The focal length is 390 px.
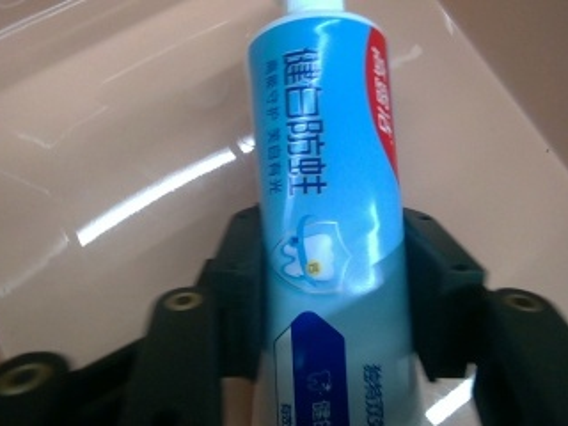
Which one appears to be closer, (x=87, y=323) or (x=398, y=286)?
(x=398, y=286)

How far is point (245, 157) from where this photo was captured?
0.15 m

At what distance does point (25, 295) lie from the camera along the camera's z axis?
0.460ft

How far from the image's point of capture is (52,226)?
5.71 inches

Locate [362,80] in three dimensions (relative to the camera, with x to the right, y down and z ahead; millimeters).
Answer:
(19, -31, 90)

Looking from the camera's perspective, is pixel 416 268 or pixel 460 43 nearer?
pixel 416 268

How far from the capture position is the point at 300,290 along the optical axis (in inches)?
3.13

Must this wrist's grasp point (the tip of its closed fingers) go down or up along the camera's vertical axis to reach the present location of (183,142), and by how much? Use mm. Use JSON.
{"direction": "up", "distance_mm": 35}

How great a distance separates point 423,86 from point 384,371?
0.408 feet

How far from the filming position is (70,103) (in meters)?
0.15

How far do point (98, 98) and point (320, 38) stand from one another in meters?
0.10

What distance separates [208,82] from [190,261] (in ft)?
0.24

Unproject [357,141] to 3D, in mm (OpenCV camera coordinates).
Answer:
(17, -16, 86)

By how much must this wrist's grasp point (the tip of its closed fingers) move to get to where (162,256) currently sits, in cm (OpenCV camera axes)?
(-5.7, 0.8, 3.0)

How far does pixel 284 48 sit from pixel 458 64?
0.344 feet

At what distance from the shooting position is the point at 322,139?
85mm

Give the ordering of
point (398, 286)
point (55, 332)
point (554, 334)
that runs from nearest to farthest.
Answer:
1. point (554, 334)
2. point (398, 286)
3. point (55, 332)

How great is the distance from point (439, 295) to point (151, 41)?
0.485ft

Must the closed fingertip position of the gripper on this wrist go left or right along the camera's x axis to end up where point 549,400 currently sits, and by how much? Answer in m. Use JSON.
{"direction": "right", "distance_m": 0.022}

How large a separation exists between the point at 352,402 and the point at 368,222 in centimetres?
3.6

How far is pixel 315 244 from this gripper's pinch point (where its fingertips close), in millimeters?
33

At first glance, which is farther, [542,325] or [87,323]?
[87,323]

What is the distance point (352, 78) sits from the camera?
0.09 meters

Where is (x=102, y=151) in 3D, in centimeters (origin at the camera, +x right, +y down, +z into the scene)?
(-7.0, -2.4, 15.0)

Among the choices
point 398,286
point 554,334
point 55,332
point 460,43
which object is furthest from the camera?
point 460,43

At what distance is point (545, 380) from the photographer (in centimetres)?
5.1

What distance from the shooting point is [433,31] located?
0.537 feet
